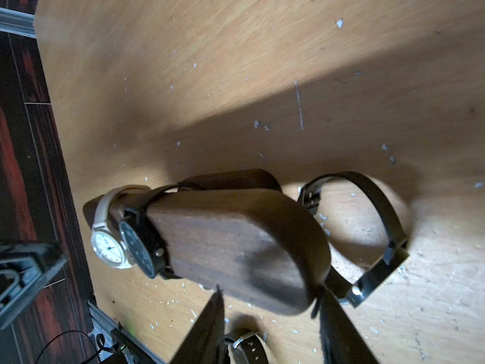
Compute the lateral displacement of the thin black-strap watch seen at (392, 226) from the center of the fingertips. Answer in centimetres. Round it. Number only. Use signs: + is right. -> +6
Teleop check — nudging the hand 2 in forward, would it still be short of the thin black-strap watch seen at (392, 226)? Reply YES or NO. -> NO
